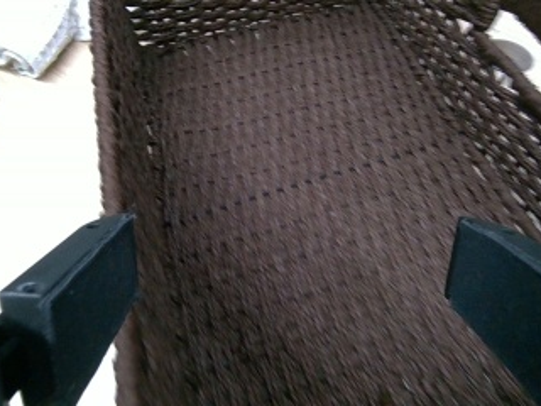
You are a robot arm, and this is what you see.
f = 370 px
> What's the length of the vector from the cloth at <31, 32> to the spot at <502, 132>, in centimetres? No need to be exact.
about 40 centimeters
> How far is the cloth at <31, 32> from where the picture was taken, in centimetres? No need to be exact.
about 31 centimeters
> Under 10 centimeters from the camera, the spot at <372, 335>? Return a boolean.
false
